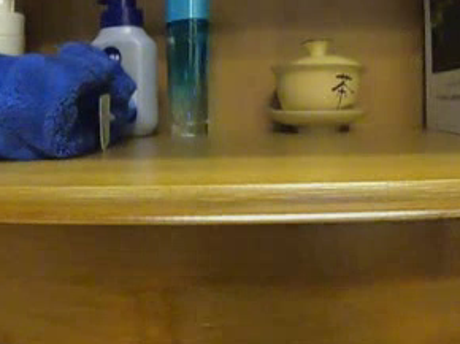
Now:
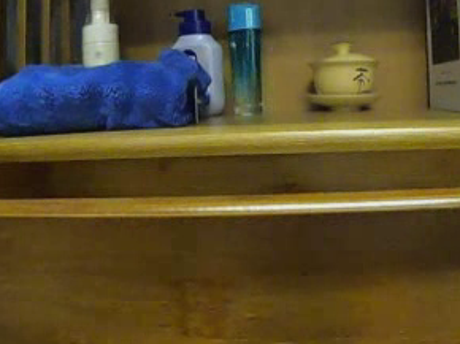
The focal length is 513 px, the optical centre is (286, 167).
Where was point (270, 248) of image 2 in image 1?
moved
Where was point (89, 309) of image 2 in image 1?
moved
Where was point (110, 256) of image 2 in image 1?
moved
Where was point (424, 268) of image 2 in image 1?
moved
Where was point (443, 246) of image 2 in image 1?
moved
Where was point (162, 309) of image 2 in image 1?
moved
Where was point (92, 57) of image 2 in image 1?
out of view
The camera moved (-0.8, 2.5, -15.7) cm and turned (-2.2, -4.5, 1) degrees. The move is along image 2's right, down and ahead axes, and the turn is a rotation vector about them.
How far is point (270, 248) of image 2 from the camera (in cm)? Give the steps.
Match in image 1: it moved, so can't triangulate
Estimated depth ~ 12.9 cm
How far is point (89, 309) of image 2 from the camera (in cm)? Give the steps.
Match in image 1: it moved, so can't triangulate
Estimated depth ~ 13.5 cm
